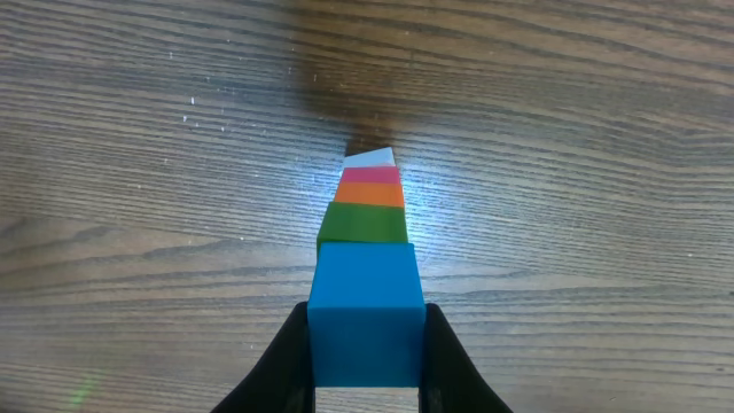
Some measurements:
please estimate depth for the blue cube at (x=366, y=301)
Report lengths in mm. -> 85mm
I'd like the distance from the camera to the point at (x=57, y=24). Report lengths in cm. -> 18.1cm
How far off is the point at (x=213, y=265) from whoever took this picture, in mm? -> 230mm
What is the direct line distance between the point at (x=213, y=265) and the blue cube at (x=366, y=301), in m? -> 0.173m
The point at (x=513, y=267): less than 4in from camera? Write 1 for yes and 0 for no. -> 0
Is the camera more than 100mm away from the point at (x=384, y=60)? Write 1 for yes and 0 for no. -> 1
